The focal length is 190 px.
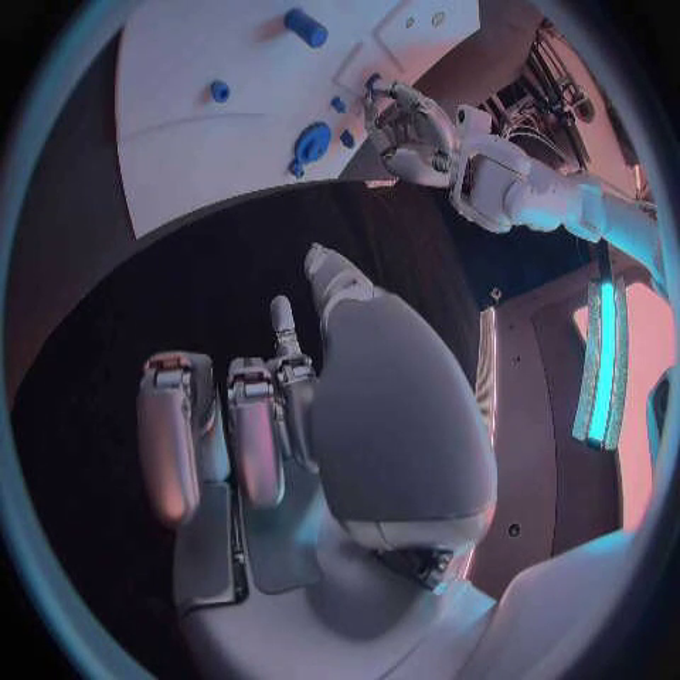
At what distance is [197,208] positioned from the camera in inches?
7.20

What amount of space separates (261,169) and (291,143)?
5.0 centimetres

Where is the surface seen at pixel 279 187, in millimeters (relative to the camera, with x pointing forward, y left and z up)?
(275, 92, 203)

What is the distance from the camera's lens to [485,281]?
6.818 ft

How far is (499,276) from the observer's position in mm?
1959

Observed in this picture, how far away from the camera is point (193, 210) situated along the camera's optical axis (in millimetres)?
179

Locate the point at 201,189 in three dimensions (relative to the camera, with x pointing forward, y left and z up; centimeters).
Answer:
(16.5, 15.5, 14.0)

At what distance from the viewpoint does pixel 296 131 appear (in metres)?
0.191

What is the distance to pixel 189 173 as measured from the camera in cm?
13.5

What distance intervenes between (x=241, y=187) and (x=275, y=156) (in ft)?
0.190

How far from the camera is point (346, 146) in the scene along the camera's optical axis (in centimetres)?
25.8

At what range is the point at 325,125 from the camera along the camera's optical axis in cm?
20.1

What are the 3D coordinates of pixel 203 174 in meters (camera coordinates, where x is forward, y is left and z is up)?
(0.151, 0.144, 0.144)

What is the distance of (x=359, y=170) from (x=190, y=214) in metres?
0.391

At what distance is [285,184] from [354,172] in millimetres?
212

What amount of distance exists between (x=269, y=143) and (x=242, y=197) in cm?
7.9

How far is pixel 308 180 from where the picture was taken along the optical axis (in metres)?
0.313
